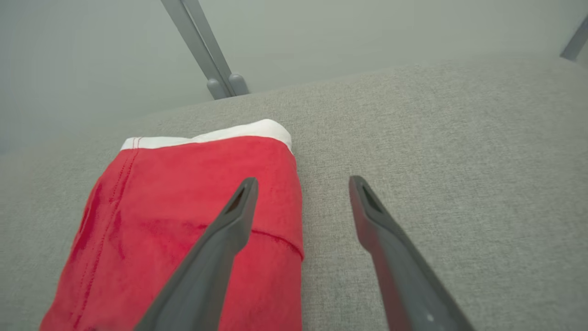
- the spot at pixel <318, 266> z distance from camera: 167 millimetres
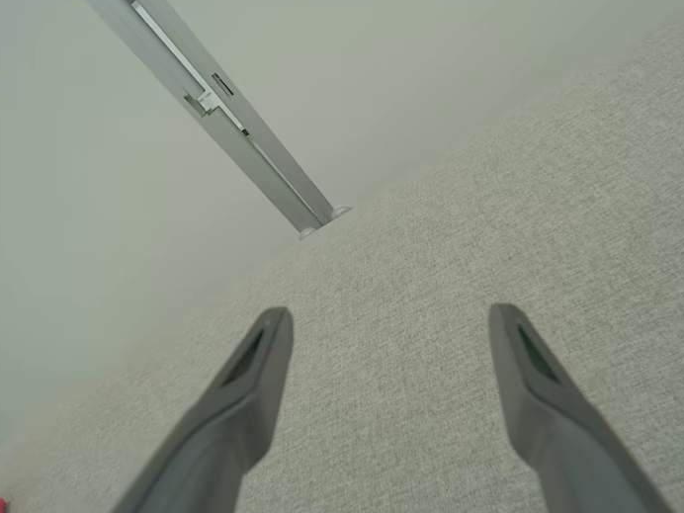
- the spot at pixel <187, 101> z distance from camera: 710 millimetres
